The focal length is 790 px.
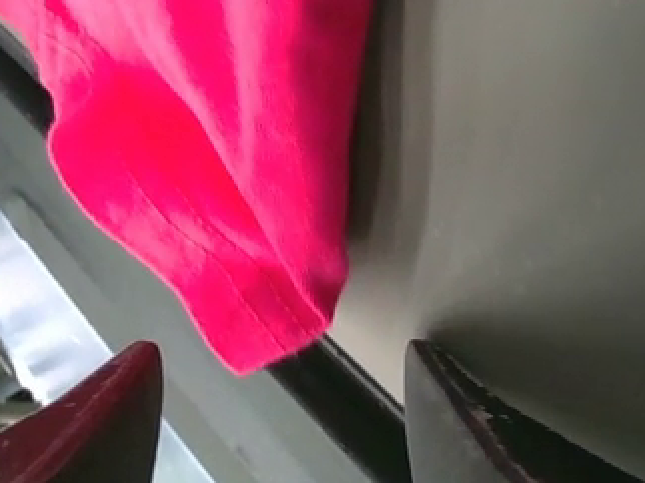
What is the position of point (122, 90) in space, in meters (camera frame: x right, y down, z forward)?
(-0.044, -0.033, 0.172)

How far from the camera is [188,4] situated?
0.125 meters

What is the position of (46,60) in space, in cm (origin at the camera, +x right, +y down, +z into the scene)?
(-7.0, -4.6, 19.8)

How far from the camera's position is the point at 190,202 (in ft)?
0.505

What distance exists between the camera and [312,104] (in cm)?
11.6

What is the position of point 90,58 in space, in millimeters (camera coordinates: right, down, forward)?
(-54, -43, 182)

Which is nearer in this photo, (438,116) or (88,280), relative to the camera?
(438,116)

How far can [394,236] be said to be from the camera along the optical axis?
0.137 m

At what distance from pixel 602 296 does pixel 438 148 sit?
0.103 ft

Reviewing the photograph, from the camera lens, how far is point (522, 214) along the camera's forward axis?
0.357 ft

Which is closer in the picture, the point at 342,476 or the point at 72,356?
the point at 342,476

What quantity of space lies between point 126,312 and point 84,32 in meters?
0.154

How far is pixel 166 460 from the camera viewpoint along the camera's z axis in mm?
395

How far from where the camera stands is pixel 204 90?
0.129m

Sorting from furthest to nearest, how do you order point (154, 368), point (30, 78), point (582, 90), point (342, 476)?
1. point (30, 78)
2. point (342, 476)
3. point (154, 368)
4. point (582, 90)

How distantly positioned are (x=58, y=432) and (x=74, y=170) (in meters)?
0.090

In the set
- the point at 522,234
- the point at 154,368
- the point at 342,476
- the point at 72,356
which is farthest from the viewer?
the point at 72,356

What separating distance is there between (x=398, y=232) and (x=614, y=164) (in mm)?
49

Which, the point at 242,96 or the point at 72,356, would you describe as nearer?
the point at 242,96

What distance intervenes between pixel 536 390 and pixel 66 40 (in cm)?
13.5

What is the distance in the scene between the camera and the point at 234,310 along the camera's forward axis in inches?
6.09

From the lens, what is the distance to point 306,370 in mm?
214

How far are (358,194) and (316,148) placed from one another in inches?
0.85
